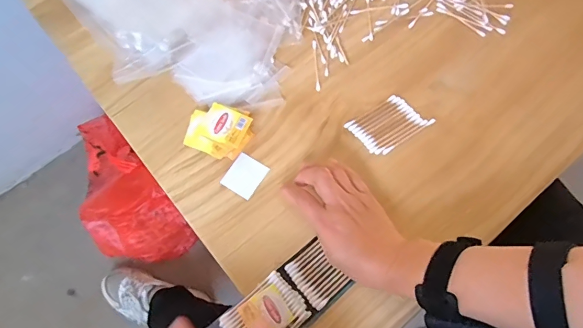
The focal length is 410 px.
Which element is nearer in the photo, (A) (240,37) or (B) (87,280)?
(A) (240,37)

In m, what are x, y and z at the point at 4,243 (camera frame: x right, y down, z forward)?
(-0.739, 0.206, 1.057)

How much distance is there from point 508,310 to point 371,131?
0.232 meters

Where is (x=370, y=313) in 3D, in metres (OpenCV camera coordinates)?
(0.076, 0.144, 0.395)

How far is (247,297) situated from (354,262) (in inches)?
4.35

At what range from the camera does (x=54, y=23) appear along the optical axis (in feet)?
1.846

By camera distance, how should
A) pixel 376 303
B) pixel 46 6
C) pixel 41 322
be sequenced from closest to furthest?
pixel 376 303 < pixel 46 6 < pixel 41 322

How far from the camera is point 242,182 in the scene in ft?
1.491

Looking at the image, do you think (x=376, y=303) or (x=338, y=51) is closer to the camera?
(x=376, y=303)

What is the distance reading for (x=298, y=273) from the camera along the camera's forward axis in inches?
16.26

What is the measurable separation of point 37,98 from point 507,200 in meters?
1.191

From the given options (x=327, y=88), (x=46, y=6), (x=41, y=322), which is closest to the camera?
(x=327, y=88)

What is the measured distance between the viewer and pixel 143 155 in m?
0.486

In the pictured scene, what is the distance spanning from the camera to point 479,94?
1.579 ft

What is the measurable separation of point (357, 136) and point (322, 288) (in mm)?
171

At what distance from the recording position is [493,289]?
296 mm

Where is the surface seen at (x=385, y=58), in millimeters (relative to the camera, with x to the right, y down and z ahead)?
(115, -128, 500)

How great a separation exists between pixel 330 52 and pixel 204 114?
17.1cm

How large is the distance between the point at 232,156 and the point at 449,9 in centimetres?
33.1

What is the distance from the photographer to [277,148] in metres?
0.470

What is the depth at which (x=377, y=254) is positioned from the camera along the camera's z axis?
37.1 cm

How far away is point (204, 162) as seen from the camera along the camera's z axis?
0.468 metres

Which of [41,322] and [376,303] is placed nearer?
[376,303]
